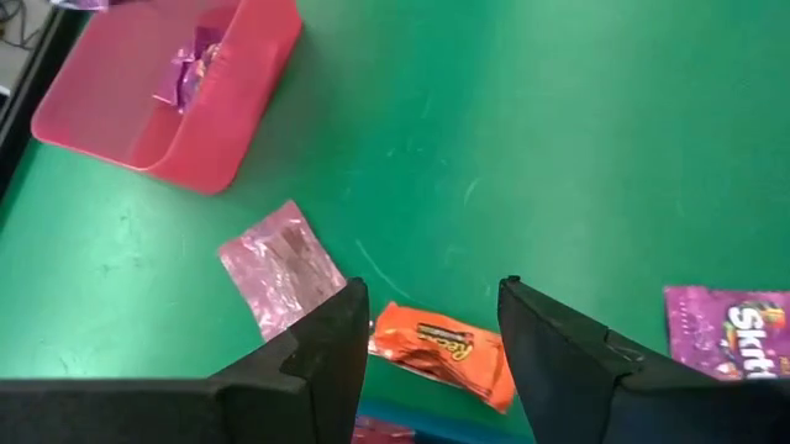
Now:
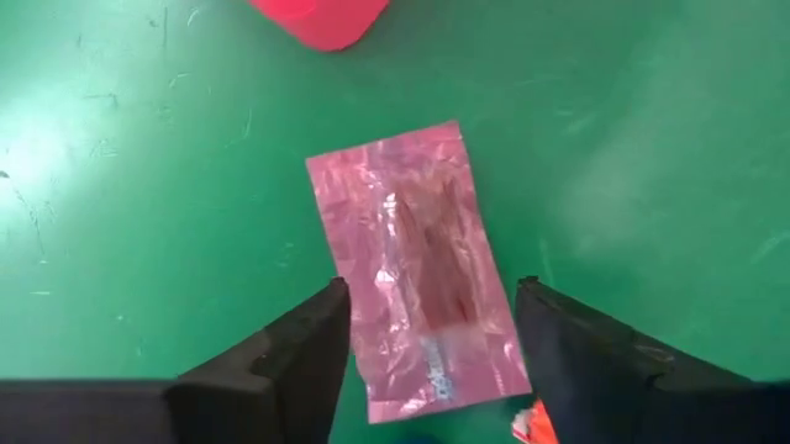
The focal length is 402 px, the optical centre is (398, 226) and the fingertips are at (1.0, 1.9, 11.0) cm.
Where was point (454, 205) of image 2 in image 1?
[301, 241]
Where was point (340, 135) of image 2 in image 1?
[233, 231]
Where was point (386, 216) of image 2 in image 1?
[266, 262]
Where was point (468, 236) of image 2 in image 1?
[313, 254]
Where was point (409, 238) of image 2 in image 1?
[281, 267]
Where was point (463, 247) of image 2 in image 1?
[311, 260]
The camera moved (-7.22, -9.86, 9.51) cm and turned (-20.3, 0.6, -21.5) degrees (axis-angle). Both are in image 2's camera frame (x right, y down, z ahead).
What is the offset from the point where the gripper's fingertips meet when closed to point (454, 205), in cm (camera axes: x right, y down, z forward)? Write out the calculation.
Match in image 1: (301, 241)
Lens distortion: small
Without the rotation = (301, 241) rotated by (20.3, -0.6, 21.5) degrees = (319, 56)
Shift in y = 56 - 205 = -149 px
Pixels from centre = 56 - 226 = -170 px
Depth = (focal length × move down - pixels from centre × move ahead) / shift = (402 × (-9.86) - (-170) × 9.51) / (-149) = (-3963.72 - (-1616.7)) / (-149) = -2347.02 / (-149) = 15.8 cm
Right of the camera = (x - centre x) × depth / focal length = (454 - 398) × 15.8 / 402 = 2.2 cm
Down from the camera = (y - centre y) × depth / focal length = (205 - 226) × 15.8 / 402 = -0.8 cm
Offset = (right, down, depth) - fingertips = (2.2, -0.8, 15.8) - (1.0, 1.9, 11.0) = (1.2, -2.7, 4.8) cm
Would closing now pinch that exact spot? no
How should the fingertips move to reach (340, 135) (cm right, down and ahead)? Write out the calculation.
Match in image 1: (233, 231)
Lens distortion: small
Without the rotation = (233, 231) rotated by (20.3, -0.6, 21.5) degrees = (252, 16)
Shift in y = 16 - 135 = -119 px
Pixels from centre = 16 - 226 = -210 px
Depth = (focal length × move down - pixels from centre × move ahead) / shift = (402 × (-9.86) - (-210) × 9.51) / (-119) = (-3963.72 - (-1997.1)) / (-119) = -1966.62 / (-119) = 16.5 cm
Right of the camera = (x - centre x) × depth / focal length = (340 - 398) × 16.5 / 402 = -2.4 cm
Down from the camera = (y - centre y) × depth / focal length = (135 - 226) × 16.5 / 402 = -3.7 cm
Offset = (right, down, depth) - fingertips = (-2.4, -3.7, 16.5) - (1.0, 1.9, 11.0) = (-3.4, -5.6, 5.5) cm
Would closing now pinch that exact spot? no
